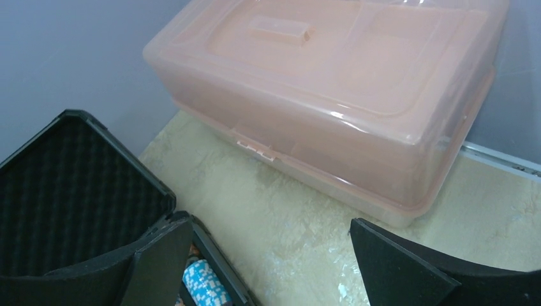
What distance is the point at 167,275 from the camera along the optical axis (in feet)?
0.360

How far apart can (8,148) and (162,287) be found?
50.8 cm

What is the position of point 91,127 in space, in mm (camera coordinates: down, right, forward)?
(-43, -270, 403)

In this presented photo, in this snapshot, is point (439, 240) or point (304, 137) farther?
point (439, 240)

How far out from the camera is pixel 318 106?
0.802 feet

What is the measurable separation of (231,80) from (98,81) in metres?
0.336

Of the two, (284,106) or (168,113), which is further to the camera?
(168,113)

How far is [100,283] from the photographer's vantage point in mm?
67

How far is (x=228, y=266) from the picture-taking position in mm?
387

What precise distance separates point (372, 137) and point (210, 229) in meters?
0.331

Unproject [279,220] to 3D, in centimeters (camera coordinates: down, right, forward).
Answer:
(9.9, 0.6, 42.9)

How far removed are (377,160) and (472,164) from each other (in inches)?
9.22

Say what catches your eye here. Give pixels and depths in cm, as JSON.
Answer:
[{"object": "pink box", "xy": [332, 83], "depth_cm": 24.9}]

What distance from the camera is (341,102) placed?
234 millimetres

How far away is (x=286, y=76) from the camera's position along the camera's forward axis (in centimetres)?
27.5

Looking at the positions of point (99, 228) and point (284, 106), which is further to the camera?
point (99, 228)

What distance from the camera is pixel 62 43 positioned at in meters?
0.434

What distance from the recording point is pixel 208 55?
336 millimetres
